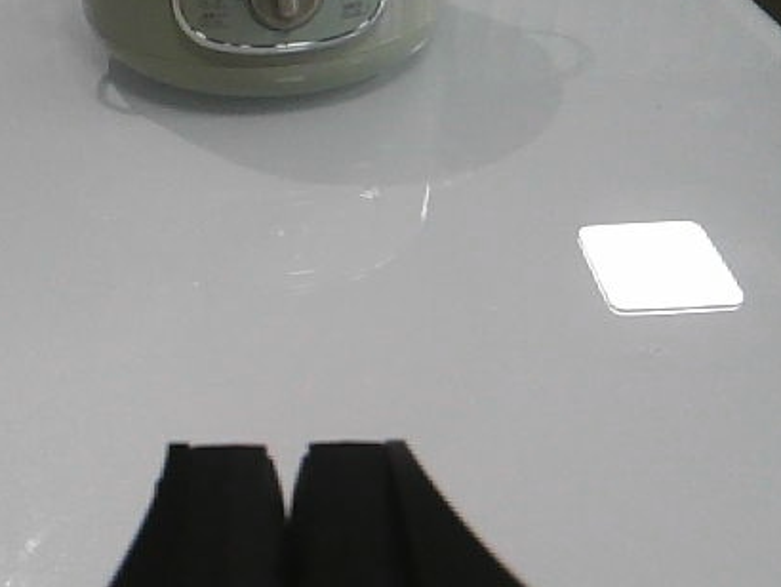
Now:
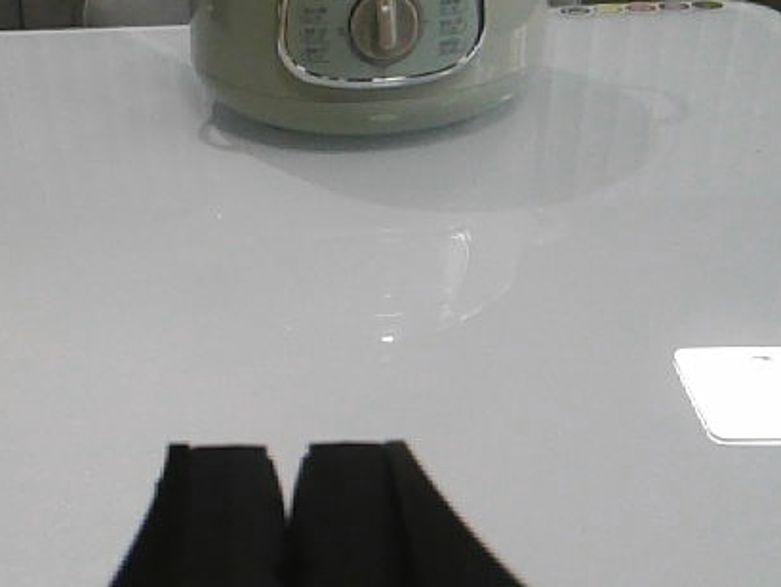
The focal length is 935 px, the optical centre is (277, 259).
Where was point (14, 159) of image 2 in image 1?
out of view
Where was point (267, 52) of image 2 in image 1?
[163, 16]
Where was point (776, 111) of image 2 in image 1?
[676, 58]
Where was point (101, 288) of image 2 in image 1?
out of view
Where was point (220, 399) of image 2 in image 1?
[126, 419]
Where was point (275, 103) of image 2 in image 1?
[174, 67]
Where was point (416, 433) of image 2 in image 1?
hidden
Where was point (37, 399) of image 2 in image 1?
out of view
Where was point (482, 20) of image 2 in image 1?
out of view
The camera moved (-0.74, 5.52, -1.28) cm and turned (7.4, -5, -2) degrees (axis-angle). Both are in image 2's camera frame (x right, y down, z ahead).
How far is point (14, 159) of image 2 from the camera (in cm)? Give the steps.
Match in image 1: out of view, so can't triangulate
Depth by eye ≈ 62.1 cm
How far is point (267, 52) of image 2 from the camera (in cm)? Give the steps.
Match in image 1: (163, 16)
Lens distortion: small
With the camera's turn undone = (163, 16) rotated by (-7.4, 5, 2) degrees = (253, 140)
Parallax in y = 140 − 52 = 88 px
Pixels from centre = 140 − 259 = -119 px
Depth = (focal length × move down − pixels from centre × move ahead) ÷ parallax = (935 × 5.52 − (-119) × (-1.28)) ÷ 88 = (5161.2 − 152.32) ÷ 88 = 5008.88 ÷ 88 = 56.9 cm
